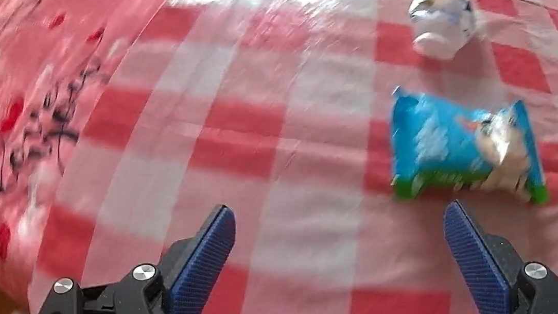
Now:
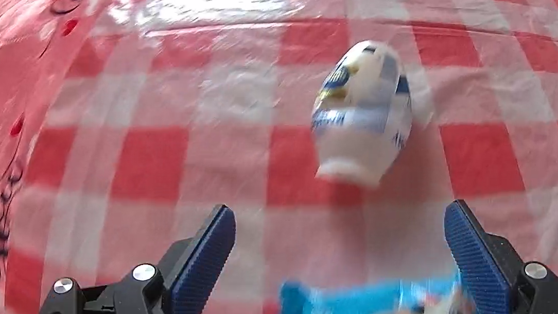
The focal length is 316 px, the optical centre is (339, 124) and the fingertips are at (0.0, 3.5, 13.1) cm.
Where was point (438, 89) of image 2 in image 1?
[491, 23]
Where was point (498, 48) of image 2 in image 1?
[533, 12]
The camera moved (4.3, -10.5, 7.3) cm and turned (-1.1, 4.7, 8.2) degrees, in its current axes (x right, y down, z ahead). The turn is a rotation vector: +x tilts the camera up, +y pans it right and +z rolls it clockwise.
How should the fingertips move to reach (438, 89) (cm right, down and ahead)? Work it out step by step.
In image 1: (491, 23)
Lens distortion: too large to triangulate
Depth by eye: about 23.2 cm
Right of the camera: about 7.5 cm
Down from the camera: about -2.6 cm
Offset = (right, down, depth) - fingertips = (7.5, -2.6, 23.2) - (0.0, 3.5, 13.1) = (7.5, -6.1, 10.1) cm
Between the fingers? no
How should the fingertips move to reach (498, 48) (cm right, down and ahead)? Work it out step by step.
In image 1: (533, 12)
Lens distortion: too large to triangulate
Depth by eye: about 26.5 cm
Right of the camera: about 14.9 cm
Down from the camera: about -7.1 cm
Offset = (right, down, depth) - fingertips = (14.9, -7.1, 26.5) - (0.0, 3.5, 13.1) = (14.9, -10.6, 13.4) cm
Between the fingers? no
